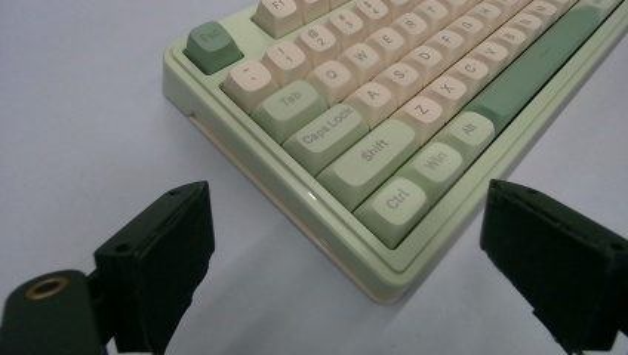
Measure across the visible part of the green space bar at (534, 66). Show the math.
Actual size ≈ 1.6 cm
Edge pixels: (523, 55), (547, 79)
Apparent size = √((547 - 523)² + (79 - 55)²) = 34 px
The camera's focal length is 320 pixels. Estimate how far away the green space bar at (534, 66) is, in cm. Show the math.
Depth = focal length · actual size / apparent size = 320 · 1.6 / 34 = 15.1 cm
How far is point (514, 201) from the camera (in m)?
0.08
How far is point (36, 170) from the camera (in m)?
0.14
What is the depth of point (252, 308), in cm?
11.4
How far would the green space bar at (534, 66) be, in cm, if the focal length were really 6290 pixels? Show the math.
Depth = focal length · actual size / apparent size = 6290 · 1.6 / 34 = 296.0 cm
